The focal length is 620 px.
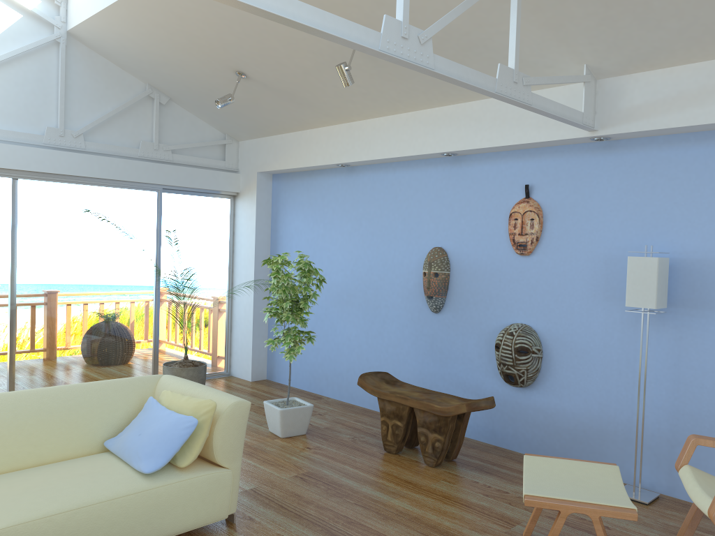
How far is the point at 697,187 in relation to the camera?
144 inches

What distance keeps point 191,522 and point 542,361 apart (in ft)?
8.50

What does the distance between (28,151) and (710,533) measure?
18.2 feet

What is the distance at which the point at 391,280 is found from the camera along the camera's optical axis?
539 cm

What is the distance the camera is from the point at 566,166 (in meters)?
4.24

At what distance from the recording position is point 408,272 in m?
5.25

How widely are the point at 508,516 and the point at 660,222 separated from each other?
198cm

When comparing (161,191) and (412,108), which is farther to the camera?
(161,191)

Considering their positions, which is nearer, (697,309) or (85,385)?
(85,385)

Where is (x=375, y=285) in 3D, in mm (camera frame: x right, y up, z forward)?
(159, -159, 5522)

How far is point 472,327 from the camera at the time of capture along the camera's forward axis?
4.79 m

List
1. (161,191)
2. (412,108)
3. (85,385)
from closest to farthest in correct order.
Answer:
(85,385) → (412,108) → (161,191)

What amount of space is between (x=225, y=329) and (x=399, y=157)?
2925mm

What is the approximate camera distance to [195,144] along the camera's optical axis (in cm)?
632

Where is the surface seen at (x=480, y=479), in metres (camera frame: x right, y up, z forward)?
(0.78, -1.35, 3.93)

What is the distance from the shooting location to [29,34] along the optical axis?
5.24 meters

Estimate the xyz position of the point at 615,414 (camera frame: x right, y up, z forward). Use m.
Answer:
(1.67, -0.95, 4.00)

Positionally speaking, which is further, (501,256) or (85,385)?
(501,256)

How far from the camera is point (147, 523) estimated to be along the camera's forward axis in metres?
2.77

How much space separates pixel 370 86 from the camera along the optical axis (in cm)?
477

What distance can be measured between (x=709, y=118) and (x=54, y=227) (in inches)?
198

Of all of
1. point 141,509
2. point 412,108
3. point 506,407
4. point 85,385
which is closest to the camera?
point 141,509

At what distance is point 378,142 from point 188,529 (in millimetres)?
3381
